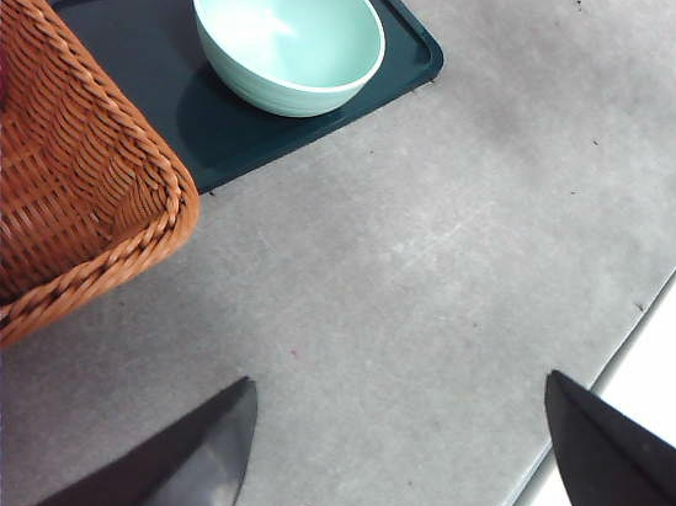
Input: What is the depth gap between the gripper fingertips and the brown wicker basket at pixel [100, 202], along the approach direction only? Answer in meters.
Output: Approximately 0.181 meters.
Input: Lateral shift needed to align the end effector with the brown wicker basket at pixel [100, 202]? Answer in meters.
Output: Left by 0.160 meters.
